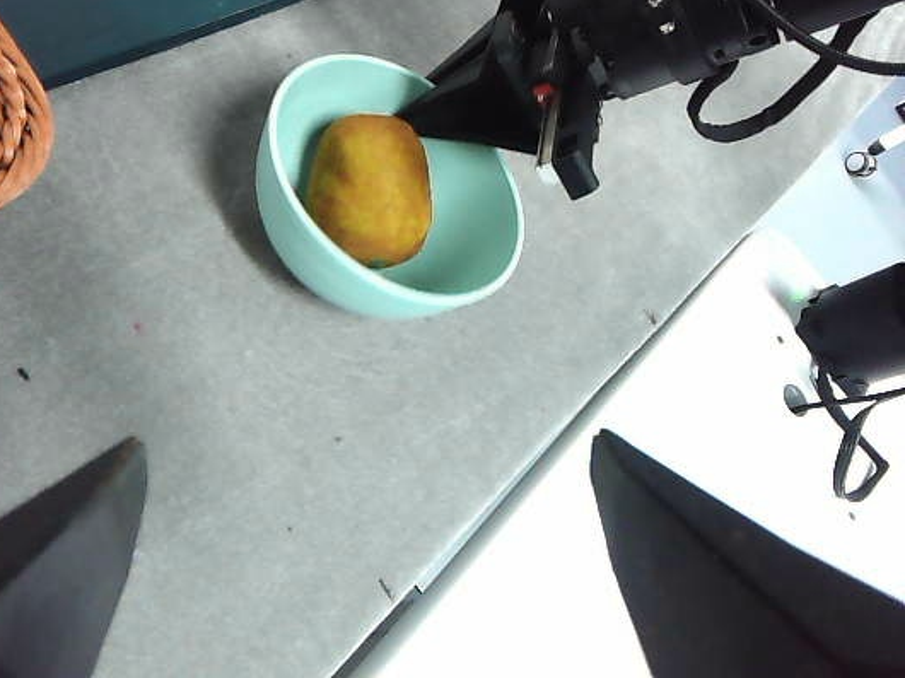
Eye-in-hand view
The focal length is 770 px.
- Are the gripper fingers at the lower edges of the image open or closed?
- The gripper is open, with its two fingers held well apart.
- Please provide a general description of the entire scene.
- A tilted, light turquoise bowl holding a yellow-orange, fruit-like object stands on a grey surface, with a black robotic gripper at its rim. Part of an orange woven object is visible at the left edge, and a bright white area with black equipment and cables lies to the right. Two dark gripper fingers extend into view from the lower corners.
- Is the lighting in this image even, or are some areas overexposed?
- The lighting is uneven, as the white area at the lower right appears overexposed.
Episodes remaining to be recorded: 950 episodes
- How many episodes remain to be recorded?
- There are 950 episodes remaining to be recorded.
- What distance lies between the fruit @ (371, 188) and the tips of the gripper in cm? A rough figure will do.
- 20 cm.
